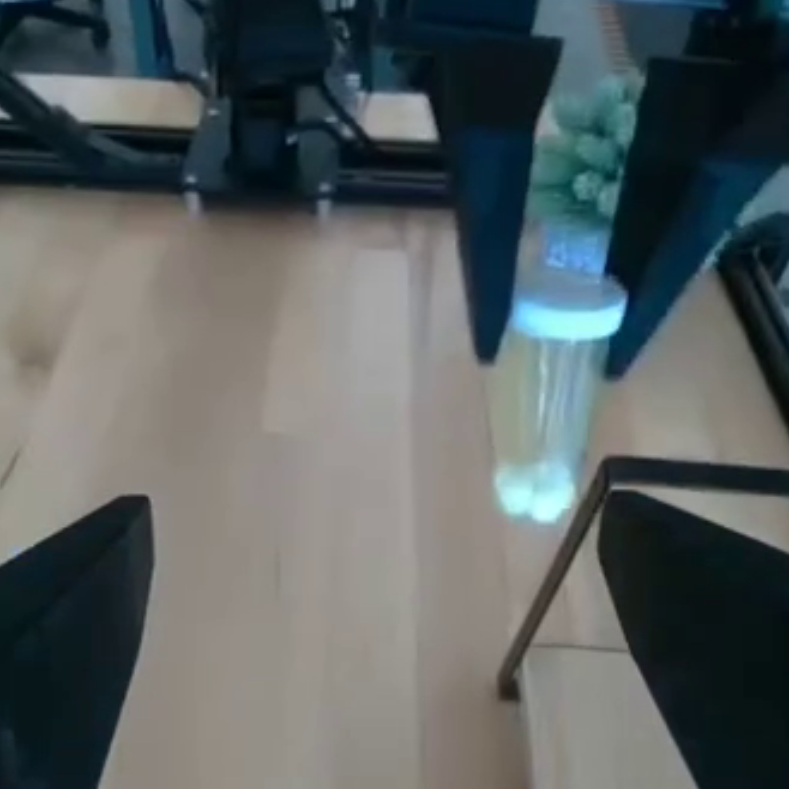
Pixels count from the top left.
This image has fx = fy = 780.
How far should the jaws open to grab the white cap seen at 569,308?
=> Roughly 2.4 centimetres.
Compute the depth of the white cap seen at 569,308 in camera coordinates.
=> Roughly 17.2 centimetres.
